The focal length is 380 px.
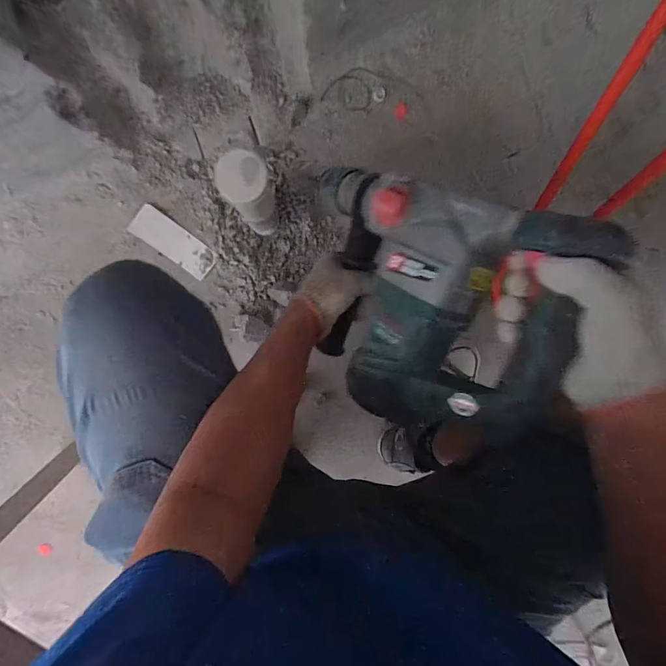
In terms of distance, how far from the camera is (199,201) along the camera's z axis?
2.132ft

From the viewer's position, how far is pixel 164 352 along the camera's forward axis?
0.360 m

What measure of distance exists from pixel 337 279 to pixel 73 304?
263 mm

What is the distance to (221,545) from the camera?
11.17 inches

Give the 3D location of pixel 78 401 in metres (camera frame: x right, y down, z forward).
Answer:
(-0.231, 0.062, 0.346)

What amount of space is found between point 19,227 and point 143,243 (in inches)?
6.70

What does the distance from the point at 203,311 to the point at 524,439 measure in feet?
1.095

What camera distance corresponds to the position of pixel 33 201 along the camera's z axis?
565 millimetres

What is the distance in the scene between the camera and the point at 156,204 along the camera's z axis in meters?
0.629

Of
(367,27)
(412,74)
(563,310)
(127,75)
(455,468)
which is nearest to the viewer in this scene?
(563,310)

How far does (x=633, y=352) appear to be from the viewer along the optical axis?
0.261 metres

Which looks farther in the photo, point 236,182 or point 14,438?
point 14,438

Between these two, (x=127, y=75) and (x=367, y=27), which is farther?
(x=367, y=27)

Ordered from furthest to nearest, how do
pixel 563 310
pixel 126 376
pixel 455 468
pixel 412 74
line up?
pixel 412 74 > pixel 455 468 > pixel 126 376 > pixel 563 310

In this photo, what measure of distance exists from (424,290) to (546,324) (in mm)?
105

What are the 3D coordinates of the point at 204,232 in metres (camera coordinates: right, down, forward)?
(-0.221, -0.173, 0.657)

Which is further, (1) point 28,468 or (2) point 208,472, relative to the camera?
(1) point 28,468

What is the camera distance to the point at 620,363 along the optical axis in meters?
0.264

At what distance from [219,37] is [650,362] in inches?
23.73

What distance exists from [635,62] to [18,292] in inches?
34.77

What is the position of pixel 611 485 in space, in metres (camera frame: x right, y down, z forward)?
(0.218, 0.120, 0.299)

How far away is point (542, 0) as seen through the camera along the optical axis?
1.758 ft

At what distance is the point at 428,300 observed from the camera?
355 mm
